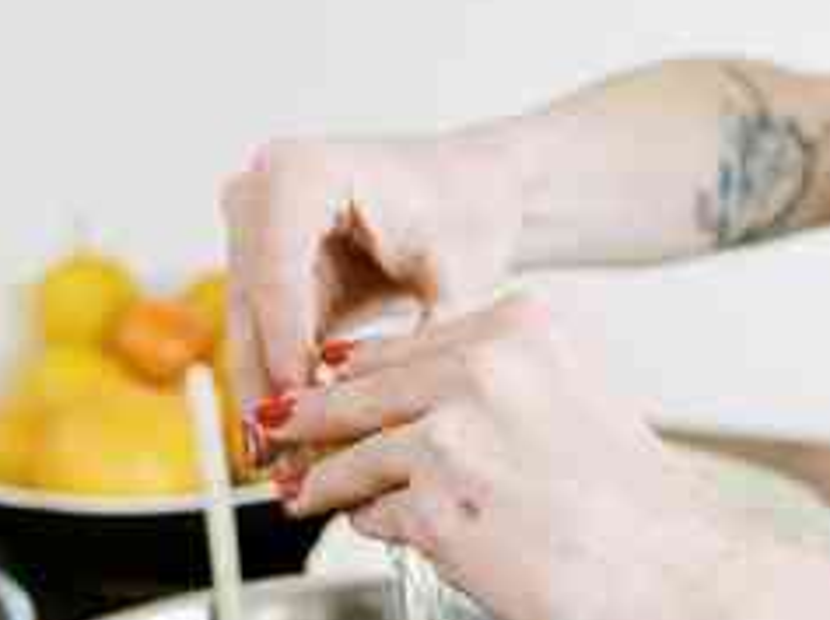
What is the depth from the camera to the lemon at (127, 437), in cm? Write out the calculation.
Edge pixels: (37, 453), (196, 453)
Real span parallel to the image plane ≈ 7.3 cm
Span in the image = 196 - 37 = 159 px
Focal length ≈ 2510 px
Distance = focal length · real span / span in the image = 2510 · 7.3 / 159 = 115.2 cm
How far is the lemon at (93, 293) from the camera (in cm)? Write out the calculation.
Edge pixels: (34, 288), (141, 288)
Real span parallel to the image plane ≈ 5.4 cm
Span in the image = 141 - 34 = 107 px
Distance = focal length · real span / span in the image = 2510 · 5.4 / 107 = 126.7 cm
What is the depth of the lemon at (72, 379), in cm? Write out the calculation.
Edge pixels: (11, 377), (131, 378)
Real span parallel to the image plane ≈ 5.8 cm
Span in the image = √((131 - 11)² + (378 - 377)²) = 120 px
Distance = focal length · real span / span in the image = 2510 · 5.8 / 120 = 121.3 cm
